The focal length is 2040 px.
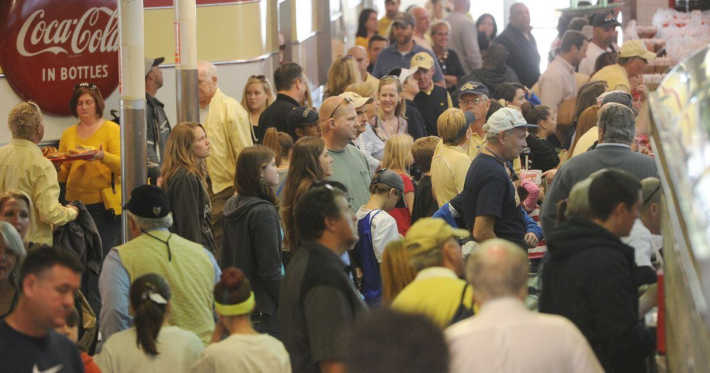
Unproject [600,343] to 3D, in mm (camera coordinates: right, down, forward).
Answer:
(961, 616, 7980)

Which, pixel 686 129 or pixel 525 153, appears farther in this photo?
pixel 525 153

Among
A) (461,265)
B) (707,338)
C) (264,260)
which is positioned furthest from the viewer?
(264,260)

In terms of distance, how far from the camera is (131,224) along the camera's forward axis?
10.2 metres

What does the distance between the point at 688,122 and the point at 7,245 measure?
3.73 m

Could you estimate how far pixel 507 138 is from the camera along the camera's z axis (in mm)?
12461

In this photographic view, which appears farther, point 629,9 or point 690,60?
point 629,9

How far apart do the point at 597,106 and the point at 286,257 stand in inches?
146

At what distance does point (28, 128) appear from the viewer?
14062 millimetres

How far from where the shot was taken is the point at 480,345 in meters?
6.55

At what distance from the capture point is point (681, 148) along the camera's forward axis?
7.01 meters

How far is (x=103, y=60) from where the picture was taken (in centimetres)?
1812

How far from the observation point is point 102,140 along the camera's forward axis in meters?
16.1

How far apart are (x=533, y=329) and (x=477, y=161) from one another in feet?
19.5

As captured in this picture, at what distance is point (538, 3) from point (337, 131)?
28.4m

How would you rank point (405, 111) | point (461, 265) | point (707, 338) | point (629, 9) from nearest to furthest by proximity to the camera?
1. point (707, 338)
2. point (461, 265)
3. point (405, 111)
4. point (629, 9)

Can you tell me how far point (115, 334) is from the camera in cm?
880

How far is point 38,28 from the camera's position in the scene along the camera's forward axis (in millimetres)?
17500

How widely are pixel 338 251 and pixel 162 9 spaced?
13161 millimetres

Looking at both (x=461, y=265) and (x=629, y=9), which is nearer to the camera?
(x=461, y=265)

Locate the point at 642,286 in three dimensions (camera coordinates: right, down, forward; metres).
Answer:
(1.23, 0.43, 8.72)

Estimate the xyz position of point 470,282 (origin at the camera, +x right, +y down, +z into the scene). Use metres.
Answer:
(0.42, 0.35, 7.41)

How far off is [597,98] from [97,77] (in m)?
4.77
